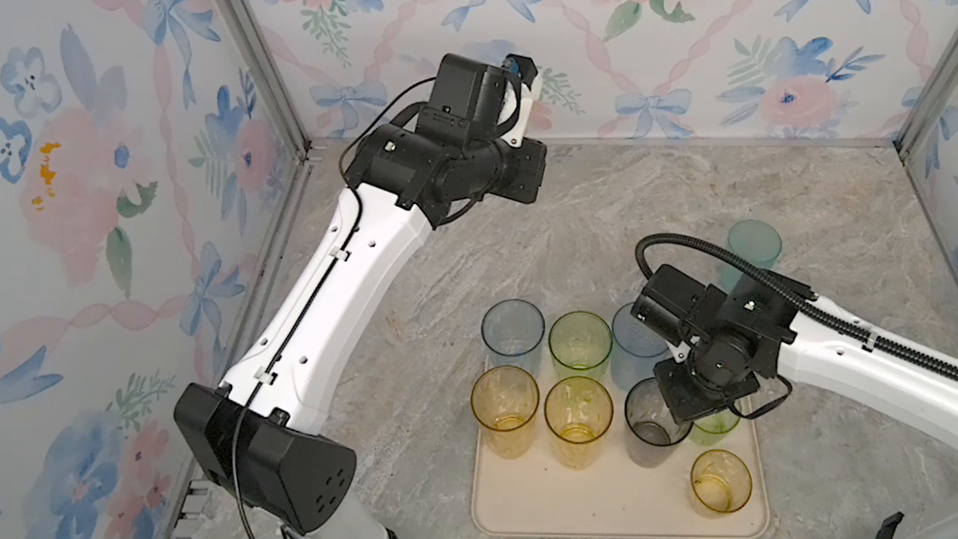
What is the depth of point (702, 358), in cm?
62.2
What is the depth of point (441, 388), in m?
0.924
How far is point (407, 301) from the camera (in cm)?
102.4
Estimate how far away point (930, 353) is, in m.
0.484
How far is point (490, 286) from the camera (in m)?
1.042
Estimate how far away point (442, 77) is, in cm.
55.3
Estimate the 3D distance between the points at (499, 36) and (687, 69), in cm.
34.8
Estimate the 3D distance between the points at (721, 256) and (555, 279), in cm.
52.2
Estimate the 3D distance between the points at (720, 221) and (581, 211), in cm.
25.0
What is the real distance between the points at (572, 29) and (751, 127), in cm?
42.7
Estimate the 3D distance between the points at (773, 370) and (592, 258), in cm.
55.8
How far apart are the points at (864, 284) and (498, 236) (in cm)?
61.9
